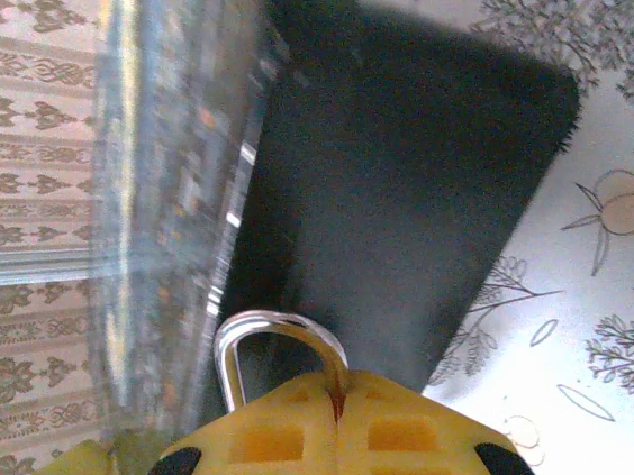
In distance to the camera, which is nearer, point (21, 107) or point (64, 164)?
point (21, 107)

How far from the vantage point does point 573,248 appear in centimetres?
10.7

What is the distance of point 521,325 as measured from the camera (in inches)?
4.75

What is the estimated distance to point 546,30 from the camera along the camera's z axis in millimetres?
110

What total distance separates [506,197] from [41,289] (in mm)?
845

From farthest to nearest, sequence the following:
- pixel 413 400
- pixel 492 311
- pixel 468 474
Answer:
1. pixel 492 311
2. pixel 413 400
3. pixel 468 474

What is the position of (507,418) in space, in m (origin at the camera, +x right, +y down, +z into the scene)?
(0.055, 0.053, 0.126)

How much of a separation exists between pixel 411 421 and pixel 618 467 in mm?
68

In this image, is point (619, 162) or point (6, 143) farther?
point (6, 143)

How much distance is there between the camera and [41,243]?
73.8cm

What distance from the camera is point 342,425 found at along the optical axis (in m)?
0.07

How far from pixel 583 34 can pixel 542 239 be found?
52 mm

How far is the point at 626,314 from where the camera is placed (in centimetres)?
9.8

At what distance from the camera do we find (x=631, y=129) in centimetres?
9.5

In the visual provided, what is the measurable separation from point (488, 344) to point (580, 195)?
5.1 centimetres

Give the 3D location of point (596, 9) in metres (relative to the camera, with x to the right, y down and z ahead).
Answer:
(0.066, -0.054, 0.100)

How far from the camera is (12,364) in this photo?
2.293 ft

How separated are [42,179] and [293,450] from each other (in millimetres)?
645

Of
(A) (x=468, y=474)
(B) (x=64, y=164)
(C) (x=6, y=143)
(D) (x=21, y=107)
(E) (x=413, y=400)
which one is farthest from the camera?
(B) (x=64, y=164)

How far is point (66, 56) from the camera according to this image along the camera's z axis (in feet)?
1.44

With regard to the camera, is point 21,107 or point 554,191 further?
point 21,107

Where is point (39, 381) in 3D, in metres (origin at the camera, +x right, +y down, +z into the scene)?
(-0.437, 0.227, 0.704)

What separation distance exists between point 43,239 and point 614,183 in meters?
0.82
